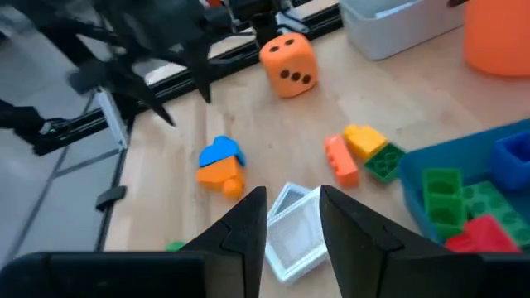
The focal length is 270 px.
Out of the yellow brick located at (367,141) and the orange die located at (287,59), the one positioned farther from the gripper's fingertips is the orange die.
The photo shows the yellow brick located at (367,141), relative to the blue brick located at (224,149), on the right.
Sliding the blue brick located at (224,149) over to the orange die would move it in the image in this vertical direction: up.
